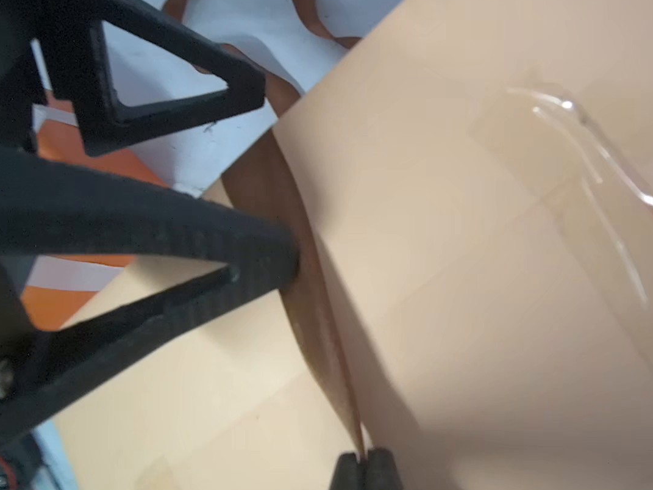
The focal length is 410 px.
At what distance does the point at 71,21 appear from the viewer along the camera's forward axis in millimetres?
147

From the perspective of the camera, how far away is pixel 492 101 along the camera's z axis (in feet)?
0.279

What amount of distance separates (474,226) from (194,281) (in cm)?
6.7

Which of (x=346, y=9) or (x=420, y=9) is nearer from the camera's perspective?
(x=420, y=9)

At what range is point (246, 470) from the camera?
11.5cm

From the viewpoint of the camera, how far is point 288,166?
4.30 inches

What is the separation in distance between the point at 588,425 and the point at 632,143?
5.2cm

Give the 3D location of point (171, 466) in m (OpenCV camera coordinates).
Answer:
(-0.046, 0.062, 0.128)

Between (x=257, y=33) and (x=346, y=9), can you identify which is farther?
(x=257, y=33)

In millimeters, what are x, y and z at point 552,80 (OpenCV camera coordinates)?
(46, -31, 79)

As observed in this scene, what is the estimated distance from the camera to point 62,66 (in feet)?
0.509

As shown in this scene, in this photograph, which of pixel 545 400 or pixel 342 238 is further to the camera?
pixel 342 238

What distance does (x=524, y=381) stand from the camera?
8.3cm

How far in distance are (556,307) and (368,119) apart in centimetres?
5.7

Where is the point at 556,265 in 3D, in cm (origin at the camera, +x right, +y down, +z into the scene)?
(4.7, 0.4, 7.9)

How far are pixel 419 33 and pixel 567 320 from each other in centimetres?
6.7

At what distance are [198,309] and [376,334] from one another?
42mm

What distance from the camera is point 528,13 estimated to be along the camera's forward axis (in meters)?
0.082

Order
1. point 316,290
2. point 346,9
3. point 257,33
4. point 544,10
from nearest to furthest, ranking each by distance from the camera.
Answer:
1. point 544,10
2. point 316,290
3. point 346,9
4. point 257,33

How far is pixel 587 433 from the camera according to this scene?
78 mm

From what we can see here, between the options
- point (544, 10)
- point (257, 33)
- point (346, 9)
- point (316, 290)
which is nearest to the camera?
point (544, 10)

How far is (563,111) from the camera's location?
0.257ft
